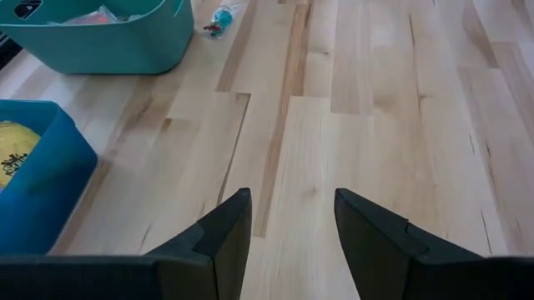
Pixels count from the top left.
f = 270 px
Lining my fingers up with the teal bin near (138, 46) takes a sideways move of 15.1 cm to the left.
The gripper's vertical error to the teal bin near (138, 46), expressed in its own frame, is 6.4 cm up.
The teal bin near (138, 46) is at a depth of 28.7 cm.
